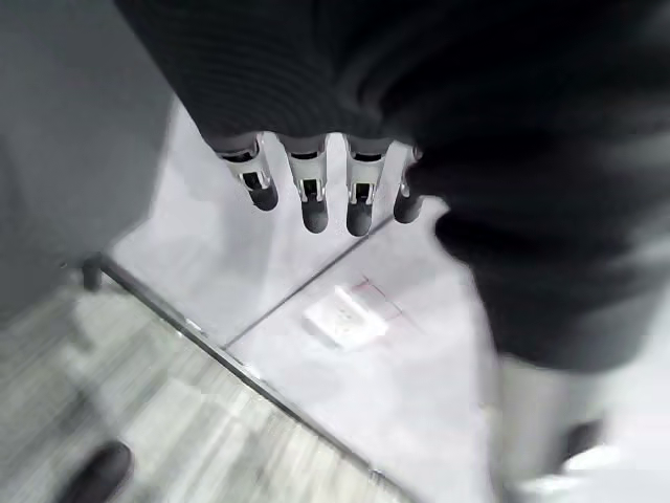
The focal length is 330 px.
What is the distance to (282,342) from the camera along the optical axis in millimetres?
615

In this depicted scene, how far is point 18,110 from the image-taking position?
0.586ft

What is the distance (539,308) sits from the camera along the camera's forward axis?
0.233 ft

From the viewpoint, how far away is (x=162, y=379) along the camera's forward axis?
0.62 metres

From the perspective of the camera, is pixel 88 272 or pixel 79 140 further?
pixel 88 272

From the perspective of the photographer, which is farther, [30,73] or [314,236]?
[314,236]

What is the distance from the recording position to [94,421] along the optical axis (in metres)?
0.54

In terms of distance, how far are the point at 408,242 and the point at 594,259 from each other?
296 mm

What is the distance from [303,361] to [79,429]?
1.225 feet

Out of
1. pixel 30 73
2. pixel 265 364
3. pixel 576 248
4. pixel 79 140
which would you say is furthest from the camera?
pixel 265 364

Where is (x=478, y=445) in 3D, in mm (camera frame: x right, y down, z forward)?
(229, 293, 548)

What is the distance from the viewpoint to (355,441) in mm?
778

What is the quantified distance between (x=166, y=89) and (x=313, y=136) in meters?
0.26

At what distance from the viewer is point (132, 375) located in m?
0.60

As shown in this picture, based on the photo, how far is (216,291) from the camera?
604mm

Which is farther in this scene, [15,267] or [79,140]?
[15,267]

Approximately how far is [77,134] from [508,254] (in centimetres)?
30.0

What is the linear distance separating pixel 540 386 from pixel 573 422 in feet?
0.07

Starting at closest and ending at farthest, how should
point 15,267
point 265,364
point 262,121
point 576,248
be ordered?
point 576,248, point 262,121, point 15,267, point 265,364

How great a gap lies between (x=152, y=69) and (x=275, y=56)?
24.1 cm

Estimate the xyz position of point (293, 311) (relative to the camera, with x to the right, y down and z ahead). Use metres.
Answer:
(-0.079, 0.068, 0.534)

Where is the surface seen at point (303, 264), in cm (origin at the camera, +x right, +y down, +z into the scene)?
(-5.4, -0.8, 45.1)

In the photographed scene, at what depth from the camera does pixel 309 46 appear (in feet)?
0.20
